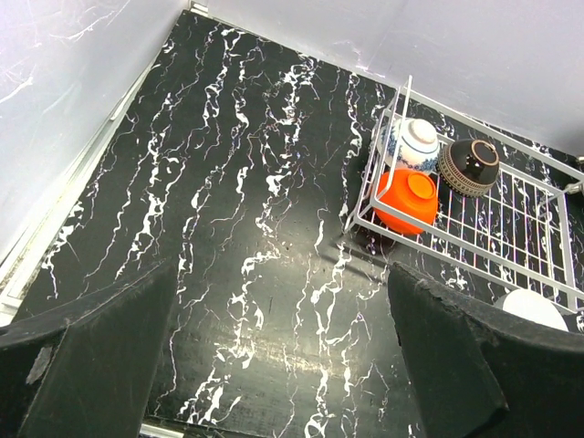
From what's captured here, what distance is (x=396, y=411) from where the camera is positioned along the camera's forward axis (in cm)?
47.4

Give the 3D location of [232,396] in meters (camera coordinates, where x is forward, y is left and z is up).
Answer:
(0.429, 0.064, -0.211)

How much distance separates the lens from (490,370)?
0.078 m

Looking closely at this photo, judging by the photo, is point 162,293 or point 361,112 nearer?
point 162,293

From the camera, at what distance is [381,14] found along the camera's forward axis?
2.241 ft

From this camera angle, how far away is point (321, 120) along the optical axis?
67.9 cm

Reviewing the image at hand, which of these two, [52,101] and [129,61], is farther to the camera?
[129,61]

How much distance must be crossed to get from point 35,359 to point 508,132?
99.0cm

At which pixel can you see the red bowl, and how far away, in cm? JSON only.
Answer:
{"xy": [406, 198], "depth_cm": 52.1}

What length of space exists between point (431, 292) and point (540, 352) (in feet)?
0.153

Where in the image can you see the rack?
(383,196)

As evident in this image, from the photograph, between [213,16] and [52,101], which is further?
[213,16]

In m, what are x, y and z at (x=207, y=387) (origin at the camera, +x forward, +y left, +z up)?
(0.425, 0.093, -0.198)

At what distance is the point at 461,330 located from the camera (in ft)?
0.294

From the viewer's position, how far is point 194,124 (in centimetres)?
59.3

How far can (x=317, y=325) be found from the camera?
49.7 cm

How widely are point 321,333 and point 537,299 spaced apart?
0.344 m

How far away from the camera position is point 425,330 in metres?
0.111

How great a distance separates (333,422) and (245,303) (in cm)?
18.7
